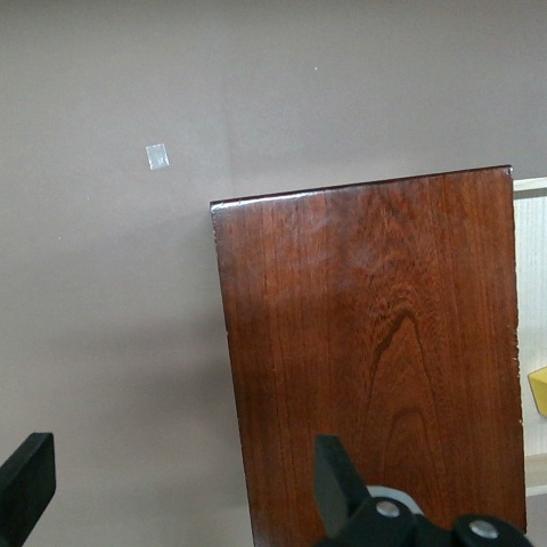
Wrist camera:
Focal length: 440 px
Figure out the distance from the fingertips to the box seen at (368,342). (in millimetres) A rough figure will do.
263

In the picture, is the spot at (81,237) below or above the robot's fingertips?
above

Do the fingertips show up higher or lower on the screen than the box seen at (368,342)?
lower

